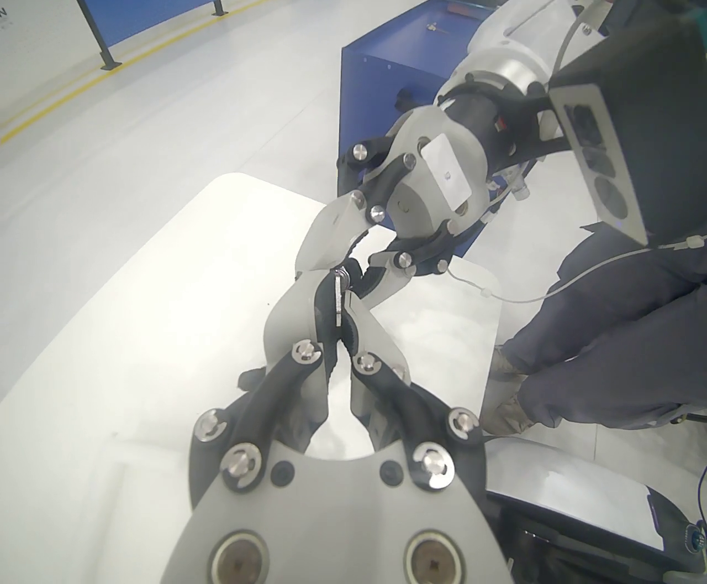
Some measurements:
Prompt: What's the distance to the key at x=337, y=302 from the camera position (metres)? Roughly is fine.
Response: 0.11 m.

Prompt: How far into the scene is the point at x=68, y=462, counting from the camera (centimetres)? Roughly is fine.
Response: 30 cm.

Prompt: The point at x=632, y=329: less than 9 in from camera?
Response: No.

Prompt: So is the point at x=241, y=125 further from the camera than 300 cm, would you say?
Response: No.

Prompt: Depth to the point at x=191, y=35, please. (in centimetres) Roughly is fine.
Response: 246 cm.

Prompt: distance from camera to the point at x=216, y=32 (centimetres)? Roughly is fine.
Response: 250 cm.

